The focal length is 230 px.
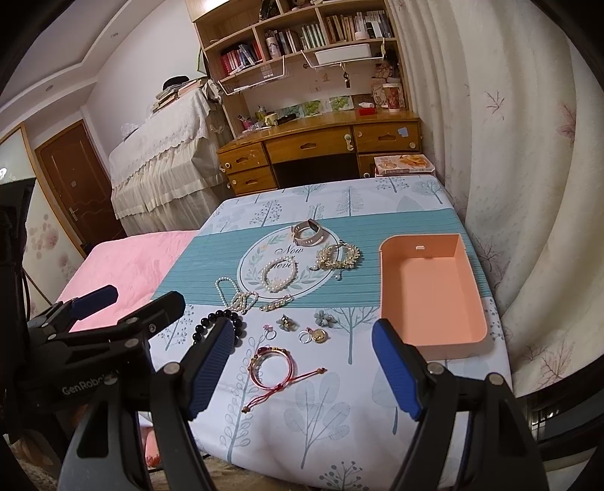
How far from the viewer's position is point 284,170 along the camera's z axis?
1.289 metres

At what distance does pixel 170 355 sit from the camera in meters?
0.323

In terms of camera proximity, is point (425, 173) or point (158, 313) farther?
point (425, 173)

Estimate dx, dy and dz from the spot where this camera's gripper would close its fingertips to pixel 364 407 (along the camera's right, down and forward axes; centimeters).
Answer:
(6.5, 12.4, 7.9)

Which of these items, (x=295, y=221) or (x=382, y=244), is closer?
(x=382, y=244)

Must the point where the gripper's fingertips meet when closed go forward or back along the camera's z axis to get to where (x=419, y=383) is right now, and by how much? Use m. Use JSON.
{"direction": "back", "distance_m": 0.062}

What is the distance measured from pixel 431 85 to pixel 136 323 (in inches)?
42.18

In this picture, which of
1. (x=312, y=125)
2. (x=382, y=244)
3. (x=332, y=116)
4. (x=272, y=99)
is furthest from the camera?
(x=272, y=99)

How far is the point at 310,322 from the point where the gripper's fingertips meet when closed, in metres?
0.190

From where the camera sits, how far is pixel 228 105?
4.176 feet

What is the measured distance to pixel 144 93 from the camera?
126.5 cm

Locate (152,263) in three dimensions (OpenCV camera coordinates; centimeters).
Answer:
(-64.1, 1.4, 83.4)

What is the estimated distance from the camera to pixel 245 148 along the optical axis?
3.945ft

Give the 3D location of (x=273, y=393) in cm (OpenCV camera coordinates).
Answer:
(-3.6, 16.2, 24.6)

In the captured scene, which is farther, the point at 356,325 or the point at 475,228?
the point at 475,228

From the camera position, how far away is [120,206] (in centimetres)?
175.1

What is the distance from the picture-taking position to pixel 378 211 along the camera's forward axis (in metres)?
0.460

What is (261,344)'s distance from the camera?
305 millimetres

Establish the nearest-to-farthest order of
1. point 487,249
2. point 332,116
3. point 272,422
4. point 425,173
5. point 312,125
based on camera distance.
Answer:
1. point 272,422
2. point 487,249
3. point 425,173
4. point 312,125
5. point 332,116

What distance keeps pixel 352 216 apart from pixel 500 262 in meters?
0.384

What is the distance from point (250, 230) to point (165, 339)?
31.1cm

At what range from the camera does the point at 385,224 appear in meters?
0.425

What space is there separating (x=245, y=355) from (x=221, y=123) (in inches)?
61.75

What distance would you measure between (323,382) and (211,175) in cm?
146.8

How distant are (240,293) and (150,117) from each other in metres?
1.958

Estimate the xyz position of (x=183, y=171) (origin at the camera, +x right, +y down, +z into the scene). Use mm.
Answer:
(-790, -586, 1301)

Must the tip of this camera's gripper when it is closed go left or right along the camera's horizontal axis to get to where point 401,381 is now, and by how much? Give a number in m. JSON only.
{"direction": "right", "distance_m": 0.039}
